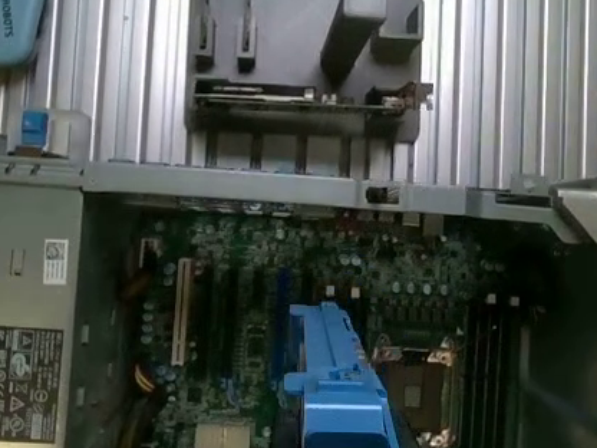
Question: distance camera the surface at (452, 285)
Answer: About 48.5 cm.

Question: From the camera, how far is the surface at (339, 229)?
Answer: About 47.9 cm.

Question: What is the true 3D distance from the surface at (339, 229) to the surface at (548, 280)?
Answer: About 17.1 cm.

